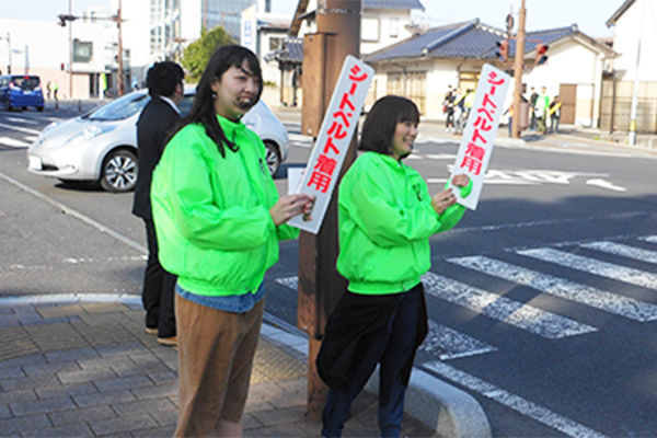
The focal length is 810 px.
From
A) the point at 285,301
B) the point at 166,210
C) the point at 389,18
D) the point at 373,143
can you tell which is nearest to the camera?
the point at 166,210

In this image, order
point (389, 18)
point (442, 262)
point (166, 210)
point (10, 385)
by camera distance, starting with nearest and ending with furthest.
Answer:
1. point (166, 210)
2. point (10, 385)
3. point (442, 262)
4. point (389, 18)

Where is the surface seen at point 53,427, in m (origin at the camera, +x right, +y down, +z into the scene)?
(-1.27, 0.96, 3.74)

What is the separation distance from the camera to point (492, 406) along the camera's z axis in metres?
4.59

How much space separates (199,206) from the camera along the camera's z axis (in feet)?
8.59

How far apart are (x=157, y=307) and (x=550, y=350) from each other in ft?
8.77

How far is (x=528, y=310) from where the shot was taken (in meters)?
6.57

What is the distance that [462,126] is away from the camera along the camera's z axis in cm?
3194

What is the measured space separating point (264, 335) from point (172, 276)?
764mm

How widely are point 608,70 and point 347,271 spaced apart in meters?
40.6

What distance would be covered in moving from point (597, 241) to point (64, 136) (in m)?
7.83

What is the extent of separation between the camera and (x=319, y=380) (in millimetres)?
3922

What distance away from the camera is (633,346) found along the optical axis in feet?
18.7

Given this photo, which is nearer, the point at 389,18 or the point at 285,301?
the point at 285,301

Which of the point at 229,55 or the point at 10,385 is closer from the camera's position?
the point at 229,55

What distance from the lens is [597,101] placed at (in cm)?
4009

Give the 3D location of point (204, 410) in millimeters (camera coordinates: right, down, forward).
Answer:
(-454, 698, 2971)

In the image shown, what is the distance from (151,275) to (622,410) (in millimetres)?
2996

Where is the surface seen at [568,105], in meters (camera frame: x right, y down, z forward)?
(11.90, -5.61, 40.28)

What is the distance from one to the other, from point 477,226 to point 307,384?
6.27 metres

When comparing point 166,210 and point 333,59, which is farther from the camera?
point 333,59

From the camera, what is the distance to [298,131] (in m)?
30.0

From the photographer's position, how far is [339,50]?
3.82 m
